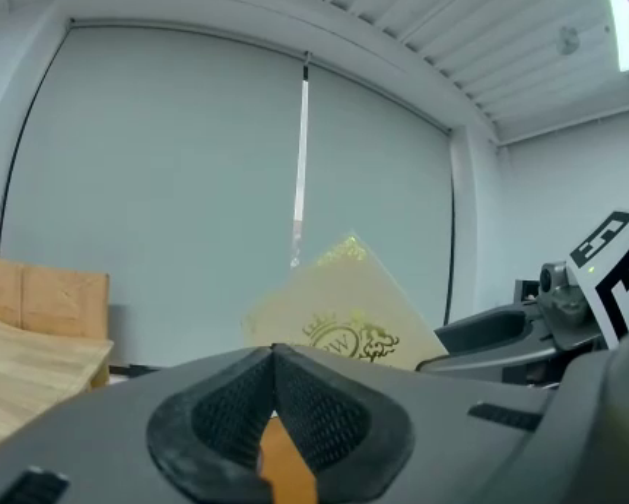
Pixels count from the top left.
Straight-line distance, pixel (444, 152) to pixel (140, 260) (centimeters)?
Approximately 280.3 cm.

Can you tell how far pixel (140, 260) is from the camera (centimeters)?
Approximately 85.6 cm.

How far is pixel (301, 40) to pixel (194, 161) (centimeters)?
Approximately 119.4 cm.

